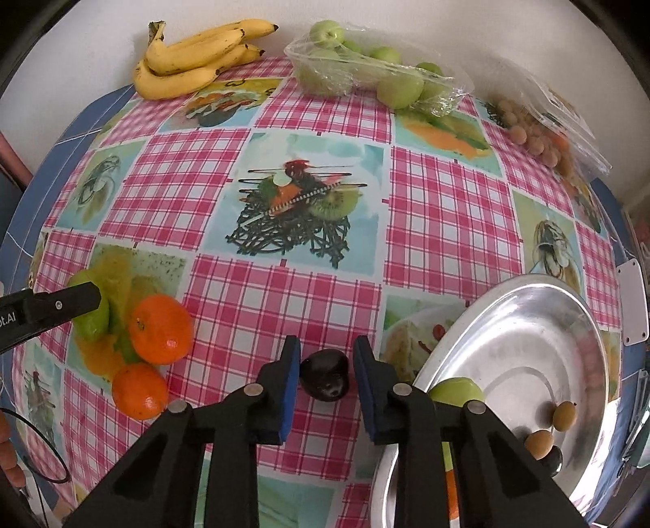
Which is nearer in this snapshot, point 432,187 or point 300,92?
point 432,187

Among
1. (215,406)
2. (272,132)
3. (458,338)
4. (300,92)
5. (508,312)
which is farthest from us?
(300,92)

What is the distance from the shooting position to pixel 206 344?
5.27 inches

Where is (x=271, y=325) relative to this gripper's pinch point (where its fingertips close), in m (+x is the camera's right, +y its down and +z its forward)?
(-0.031, -0.010, 0.010)

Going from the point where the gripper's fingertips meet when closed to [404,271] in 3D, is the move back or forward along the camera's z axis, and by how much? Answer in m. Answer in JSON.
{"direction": "forward", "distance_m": 0.022}

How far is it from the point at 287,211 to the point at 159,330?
10.9cm

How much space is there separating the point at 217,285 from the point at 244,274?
19mm

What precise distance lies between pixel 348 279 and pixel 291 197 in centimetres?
7.0

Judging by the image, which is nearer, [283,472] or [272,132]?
[283,472]

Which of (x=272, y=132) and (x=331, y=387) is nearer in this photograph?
(x=331, y=387)

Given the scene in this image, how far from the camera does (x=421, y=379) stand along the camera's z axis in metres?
0.100

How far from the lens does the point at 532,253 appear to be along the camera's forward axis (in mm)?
160

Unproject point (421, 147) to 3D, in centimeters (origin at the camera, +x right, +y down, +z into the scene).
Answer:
(8.6, -11.6, 18.6)

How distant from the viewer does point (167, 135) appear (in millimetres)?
191

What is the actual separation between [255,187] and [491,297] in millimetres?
170

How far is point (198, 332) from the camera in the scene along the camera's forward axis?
5.36 inches

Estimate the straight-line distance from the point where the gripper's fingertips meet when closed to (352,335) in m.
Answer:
0.018

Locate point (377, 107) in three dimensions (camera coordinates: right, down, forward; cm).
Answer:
(5.3, -17.2, 20.3)

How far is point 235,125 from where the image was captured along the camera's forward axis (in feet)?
0.626

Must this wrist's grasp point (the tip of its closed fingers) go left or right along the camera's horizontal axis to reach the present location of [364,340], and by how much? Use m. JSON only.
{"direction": "right", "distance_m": 0.018}

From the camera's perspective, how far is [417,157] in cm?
18.2

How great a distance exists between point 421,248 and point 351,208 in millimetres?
54

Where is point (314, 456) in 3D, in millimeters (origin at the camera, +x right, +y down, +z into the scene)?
(-5, 101, 115)

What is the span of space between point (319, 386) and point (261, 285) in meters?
0.068

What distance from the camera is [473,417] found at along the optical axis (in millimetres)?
60

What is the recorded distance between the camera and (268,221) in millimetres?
160

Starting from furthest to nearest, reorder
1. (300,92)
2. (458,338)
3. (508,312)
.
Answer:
(300,92) > (508,312) > (458,338)
